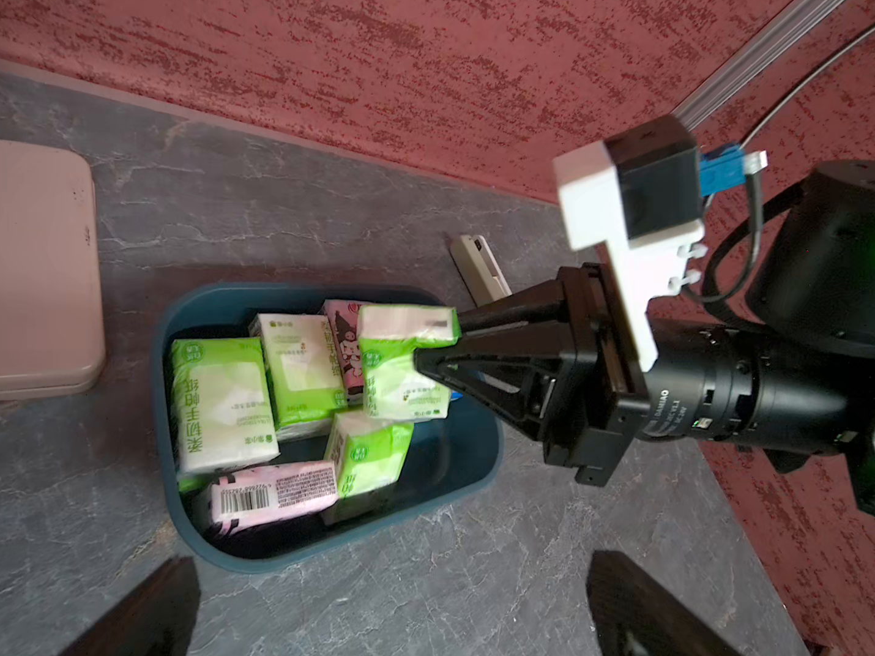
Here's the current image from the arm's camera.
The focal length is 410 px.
In this photo, is the gripper on the right or the left side of the pink packet seen at (258, 495)? Right.
Is the straight-line distance from the robot's fingertips to the green packet seen at (396, 330) at most 10 inches? Yes.
Relative position in the image: is the dark teal storage box seen at (454, 454) right or left of the pink packet seen at (258, 495)? Right.
Which horizontal direction in the frame leads the pink case seen at (21, 314) to the green packet seen at (396, 330)? Right.
Toward the pink packet seen at (258, 495): does the dark teal storage box seen at (454, 454) go closer to the camera or farther from the camera? Closer.
With respect to the picture, does the green packet seen at (396, 330) head down or up to reach the dark teal storage box seen at (454, 454)? Down.
Camera-relative depth: does the dark teal storage box seen at (454, 454) move closer or farther to get to the pink case seen at (21, 314)? Closer.
Which way does the dark teal storage box seen at (454, 454) have to go in the picture to reach the pink case seen at (21, 314)? Up or down? Up.
